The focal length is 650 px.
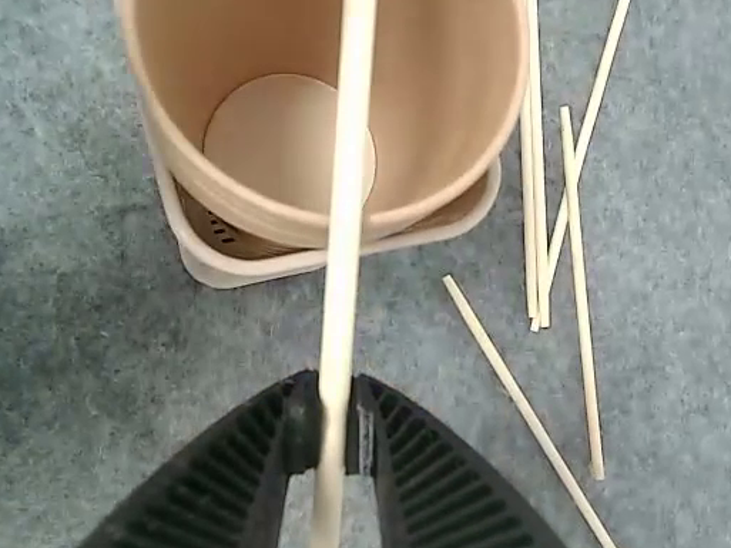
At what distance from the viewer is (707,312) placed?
1.237 ft

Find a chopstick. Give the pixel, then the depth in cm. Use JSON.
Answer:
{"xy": [346, 162], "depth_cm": 12.7}

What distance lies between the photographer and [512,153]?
13.60 inches

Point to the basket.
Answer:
(207, 258)

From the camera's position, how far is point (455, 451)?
0.107 metres

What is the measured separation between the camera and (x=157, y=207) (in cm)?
29.0

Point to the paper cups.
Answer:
(257, 133)

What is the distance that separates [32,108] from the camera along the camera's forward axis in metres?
0.278

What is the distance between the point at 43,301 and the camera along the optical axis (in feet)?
0.902

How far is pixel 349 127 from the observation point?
127 mm

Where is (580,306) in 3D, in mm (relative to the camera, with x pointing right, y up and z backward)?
(117, -18, -352)

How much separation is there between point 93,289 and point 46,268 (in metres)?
0.021

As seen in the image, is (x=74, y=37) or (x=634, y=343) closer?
(x=74, y=37)

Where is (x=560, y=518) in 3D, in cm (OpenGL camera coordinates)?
(10.4, -13.1, -34.5)

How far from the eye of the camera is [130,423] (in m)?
0.280

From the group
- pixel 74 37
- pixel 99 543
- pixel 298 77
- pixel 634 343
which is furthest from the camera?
pixel 634 343

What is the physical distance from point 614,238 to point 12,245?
30.1 cm

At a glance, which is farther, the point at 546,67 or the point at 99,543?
the point at 546,67

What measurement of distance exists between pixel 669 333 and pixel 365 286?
0.183 m

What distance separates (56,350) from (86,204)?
64 millimetres
